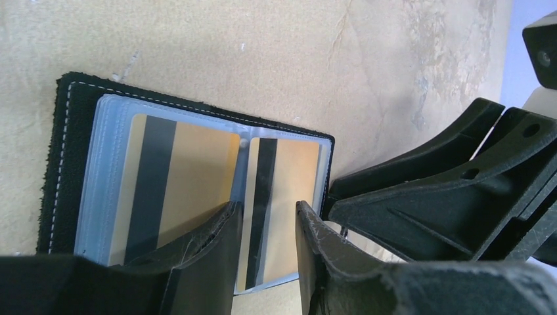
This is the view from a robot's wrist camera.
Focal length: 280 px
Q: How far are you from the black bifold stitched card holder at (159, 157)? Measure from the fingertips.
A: The black bifold stitched card holder at (159, 157) is 0.059 meters away.
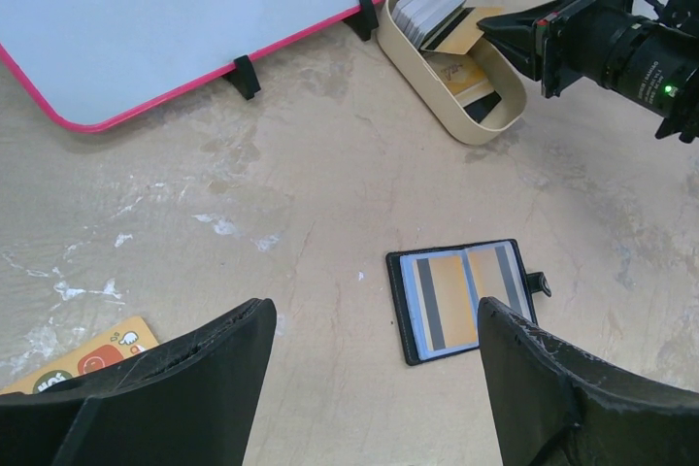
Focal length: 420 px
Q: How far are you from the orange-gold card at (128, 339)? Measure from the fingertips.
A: The orange-gold card at (128, 339) is 0.234 meters away.
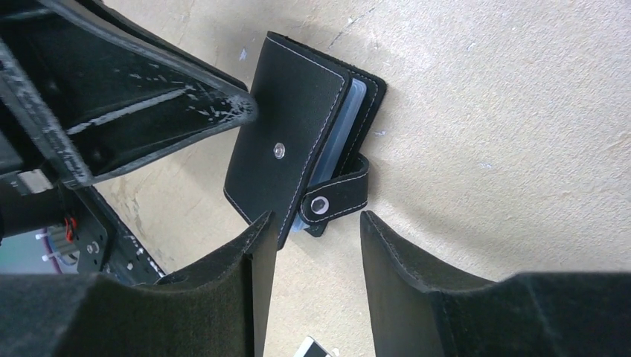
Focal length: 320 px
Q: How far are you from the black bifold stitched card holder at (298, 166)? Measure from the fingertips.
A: The black bifold stitched card holder at (298, 166) is 0.028 meters away.
